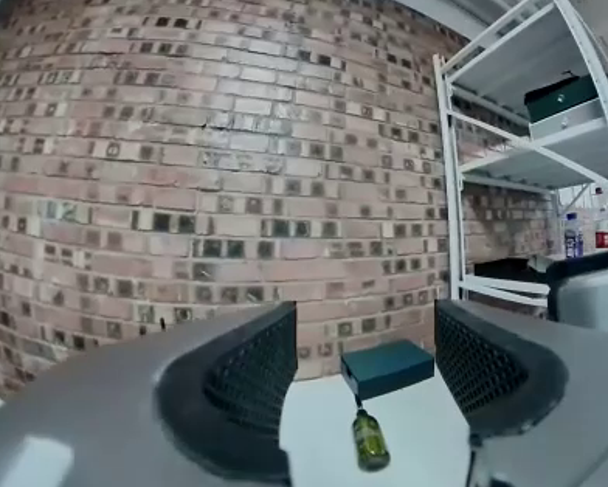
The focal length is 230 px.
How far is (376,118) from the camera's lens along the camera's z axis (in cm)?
71.2

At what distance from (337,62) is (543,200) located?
1424 mm

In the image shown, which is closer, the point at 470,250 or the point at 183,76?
the point at 183,76

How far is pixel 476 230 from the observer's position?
2.647 feet

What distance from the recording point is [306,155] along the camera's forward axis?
0.674 meters

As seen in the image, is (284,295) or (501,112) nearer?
(284,295)

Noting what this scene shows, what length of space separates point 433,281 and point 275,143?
71.2 cm

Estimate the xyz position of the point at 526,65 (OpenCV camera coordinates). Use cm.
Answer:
(82.8, -67.0, 46.3)

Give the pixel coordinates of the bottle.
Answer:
[368, 439]

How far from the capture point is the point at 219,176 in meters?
0.634

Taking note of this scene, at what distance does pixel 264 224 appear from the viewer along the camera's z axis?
26.01 inches

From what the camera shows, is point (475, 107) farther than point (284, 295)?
Yes

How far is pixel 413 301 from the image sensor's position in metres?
0.753

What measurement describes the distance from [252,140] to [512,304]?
4.328ft

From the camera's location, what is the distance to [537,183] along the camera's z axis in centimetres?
80.7

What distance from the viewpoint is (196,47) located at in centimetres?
59.4

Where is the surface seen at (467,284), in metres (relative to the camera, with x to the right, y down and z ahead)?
(0.540, 0.166, 0.679)

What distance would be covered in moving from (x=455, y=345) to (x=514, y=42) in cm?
99.0
